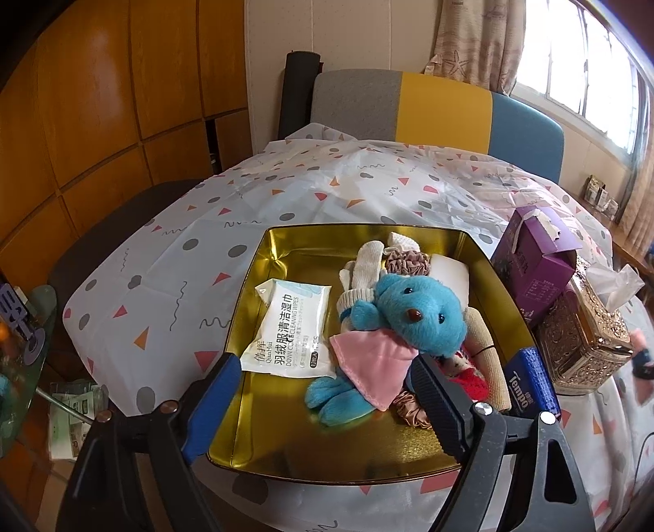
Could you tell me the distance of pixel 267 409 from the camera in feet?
0.644

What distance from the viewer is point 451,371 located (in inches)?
7.07

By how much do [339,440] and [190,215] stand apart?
0.511 meters

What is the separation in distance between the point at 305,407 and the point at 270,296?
11.0cm

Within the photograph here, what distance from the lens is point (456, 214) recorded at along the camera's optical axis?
458mm

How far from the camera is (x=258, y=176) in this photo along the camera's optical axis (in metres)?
0.605

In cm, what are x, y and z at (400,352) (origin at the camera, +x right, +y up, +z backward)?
(5.7, -5.0, -17.8)

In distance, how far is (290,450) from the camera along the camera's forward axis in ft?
0.557

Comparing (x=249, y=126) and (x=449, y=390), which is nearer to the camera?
(x=449, y=390)

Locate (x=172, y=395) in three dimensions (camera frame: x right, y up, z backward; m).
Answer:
(-0.151, -0.109, -0.198)

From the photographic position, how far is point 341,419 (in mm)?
173

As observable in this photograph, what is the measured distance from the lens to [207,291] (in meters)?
0.305

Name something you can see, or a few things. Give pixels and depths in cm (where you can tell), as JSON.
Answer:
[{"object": "blue plush bear", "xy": [409, 315], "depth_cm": 16.2}, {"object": "pink cloth", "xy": [372, 359], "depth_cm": 18.1}, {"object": "small red doll", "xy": [465, 376], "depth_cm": 16.5}, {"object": "ornate golden tissue box", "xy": [585, 336]}, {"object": "blue Tempo tissue pack", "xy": [532, 380]}, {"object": "purple carton", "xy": [535, 266], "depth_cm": 18.6}]

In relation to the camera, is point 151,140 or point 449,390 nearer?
point 449,390

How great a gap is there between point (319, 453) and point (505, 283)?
0.260 metres

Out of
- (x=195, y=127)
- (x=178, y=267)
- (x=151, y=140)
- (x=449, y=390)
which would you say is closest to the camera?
(x=449, y=390)

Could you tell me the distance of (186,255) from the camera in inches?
14.57

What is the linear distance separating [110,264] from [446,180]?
0.836 meters
